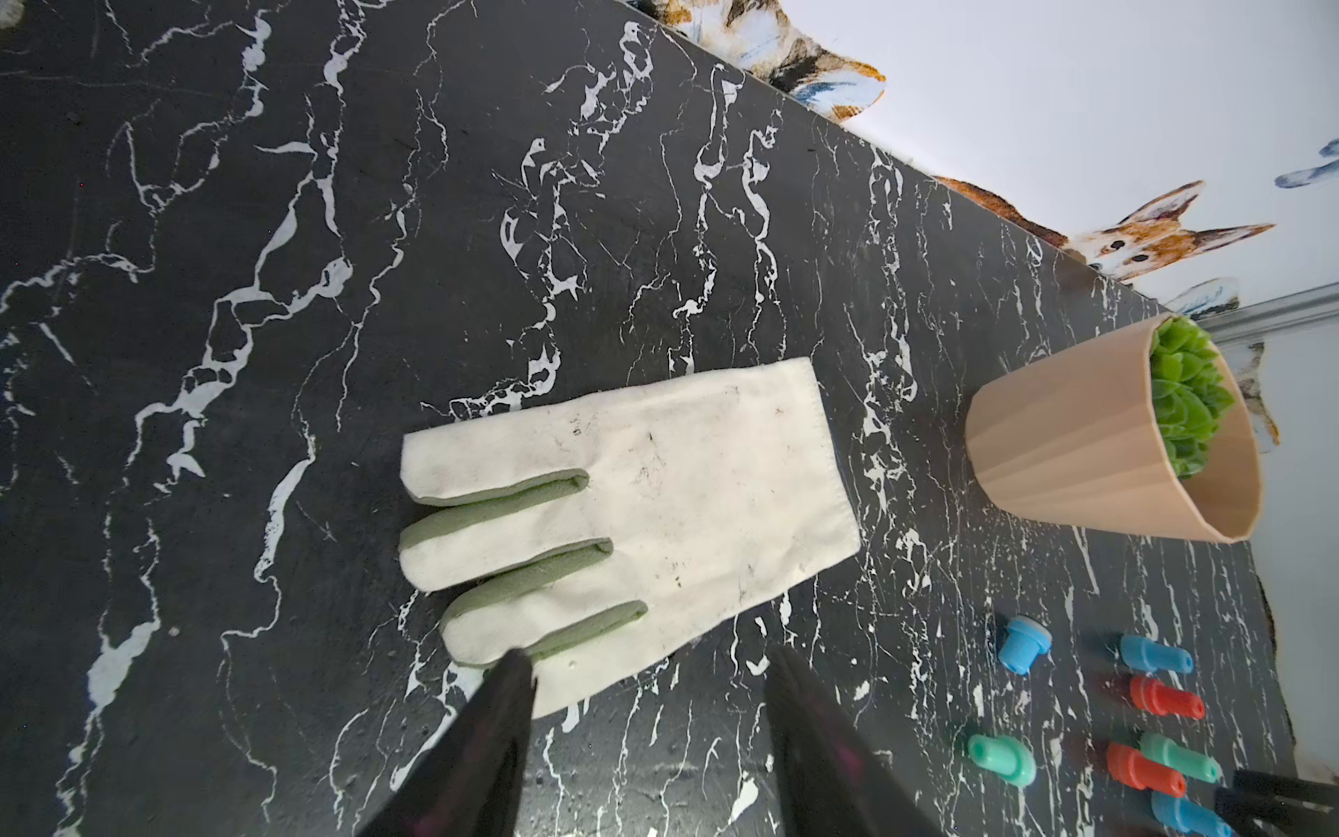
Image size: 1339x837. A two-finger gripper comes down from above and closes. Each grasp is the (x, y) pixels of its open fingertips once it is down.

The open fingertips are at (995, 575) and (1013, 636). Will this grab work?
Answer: No

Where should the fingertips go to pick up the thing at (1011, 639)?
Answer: [[985, 614], [1037, 672]]

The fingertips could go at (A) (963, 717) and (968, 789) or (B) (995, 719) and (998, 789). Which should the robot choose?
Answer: B

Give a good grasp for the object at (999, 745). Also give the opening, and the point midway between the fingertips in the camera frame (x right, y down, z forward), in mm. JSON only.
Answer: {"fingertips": [[985, 715], [990, 794]], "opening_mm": 45, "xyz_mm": [230, 223, 322]}

